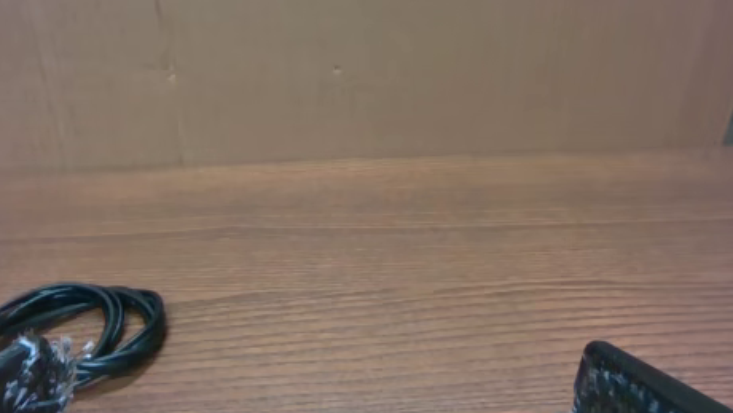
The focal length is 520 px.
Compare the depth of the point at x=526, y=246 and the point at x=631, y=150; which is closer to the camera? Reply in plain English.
The point at x=526, y=246 and the point at x=631, y=150 differ in depth, and the closer of them is the point at x=526, y=246.

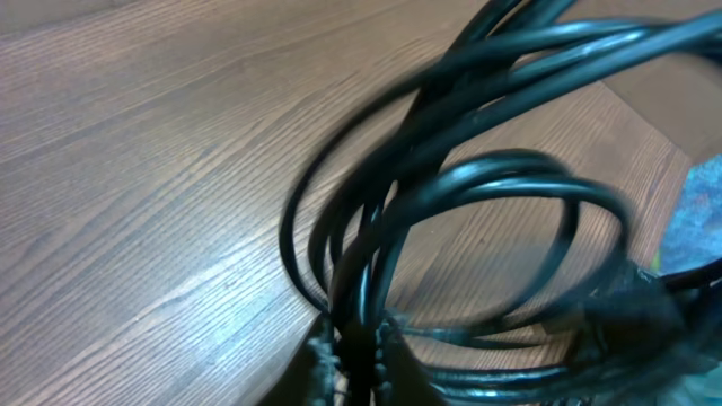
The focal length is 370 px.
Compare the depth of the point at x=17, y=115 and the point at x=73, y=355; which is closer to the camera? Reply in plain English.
The point at x=17, y=115 and the point at x=73, y=355 differ in depth, and the closer of them is the point at x=73, y=355.

